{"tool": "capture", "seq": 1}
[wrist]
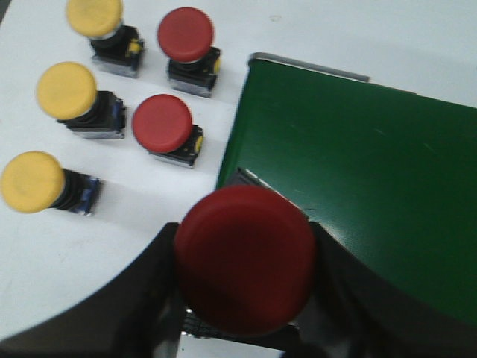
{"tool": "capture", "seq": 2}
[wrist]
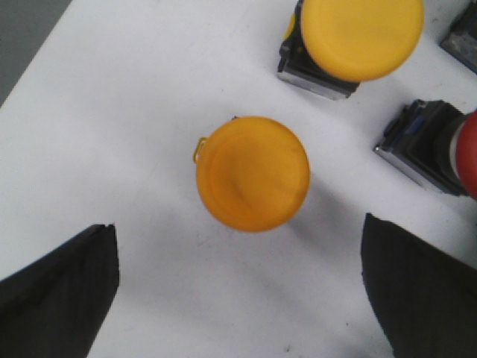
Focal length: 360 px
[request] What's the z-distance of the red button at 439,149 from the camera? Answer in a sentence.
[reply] The scene depth at the red button at 439,149 is 5.6 inches.
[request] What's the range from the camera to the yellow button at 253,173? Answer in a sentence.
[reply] The camera is separated from the yellow button at 253,173 by 4.7 inches.
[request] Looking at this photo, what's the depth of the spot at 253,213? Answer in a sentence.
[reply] In this image, the depth of the spot at 253,213 is roughly 4.7 inches.
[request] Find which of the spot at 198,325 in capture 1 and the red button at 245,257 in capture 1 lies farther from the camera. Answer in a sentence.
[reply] When the spot at 198,325 in capture 1 and the red button at 245,257 in capture 1 are compared by camera distance, the farther is the spot at 198,325 in capture 1.
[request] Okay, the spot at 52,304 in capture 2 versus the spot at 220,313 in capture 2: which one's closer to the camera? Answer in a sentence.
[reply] Of the two, the spot at 52,304 in capture 2 and the spot at 220,313 in capture 2, the one nearest the camera is the spot at 52,304 in capture 2.
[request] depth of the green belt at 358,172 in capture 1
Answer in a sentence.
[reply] The depth of the green belt at 358,172 in capture 1 is 9.0 inches.
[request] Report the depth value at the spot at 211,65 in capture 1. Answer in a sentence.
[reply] The range from the camera to the spot at 211,65 in capture 1 is 10.9 inches.
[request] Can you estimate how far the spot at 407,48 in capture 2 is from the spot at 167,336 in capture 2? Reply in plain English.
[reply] Straight-line distance, the spot at 167,336 in capture 2 to the spot at 407,48 in capture 2: 7.1 inches.
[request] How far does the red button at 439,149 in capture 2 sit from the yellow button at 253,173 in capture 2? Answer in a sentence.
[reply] A straight line from the yellow button at 253,173 in capture 2 to the red button at 439,149 in capture 2 would be 3.0 inches long.
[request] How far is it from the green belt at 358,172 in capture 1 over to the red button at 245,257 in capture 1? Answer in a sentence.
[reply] Taking depth into account, the green belt at 358,172 in capture 1 and the red button at 245,257 in capture 1 are 6.0 inches apart.
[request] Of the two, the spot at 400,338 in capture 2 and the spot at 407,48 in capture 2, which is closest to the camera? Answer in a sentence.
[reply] The nearer to the camera, of the spot at 400,338 in capture 2 and the spot at 407,48 in capture 2, is the spot at 400,338 in capture 2.
